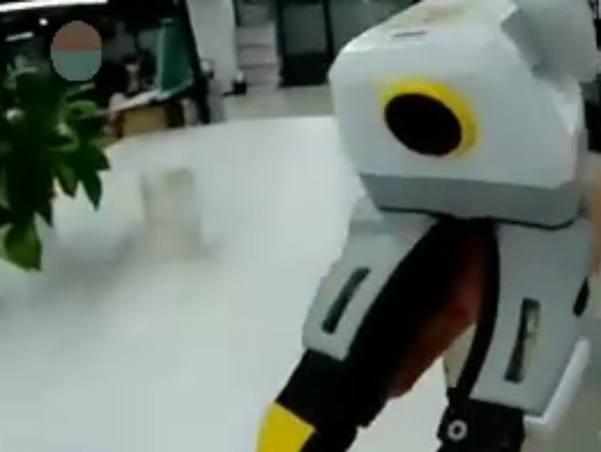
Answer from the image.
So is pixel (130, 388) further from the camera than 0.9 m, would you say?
No.
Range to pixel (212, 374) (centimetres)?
47.4 cm or so.
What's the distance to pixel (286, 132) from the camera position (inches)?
Maybe 58.1 in.
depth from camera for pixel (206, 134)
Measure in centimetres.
About 157.8 cm from the camera.
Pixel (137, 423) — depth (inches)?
Estimated at 16.3 in.
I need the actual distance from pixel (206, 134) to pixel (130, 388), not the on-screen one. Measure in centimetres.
Just about 122.0 cm.
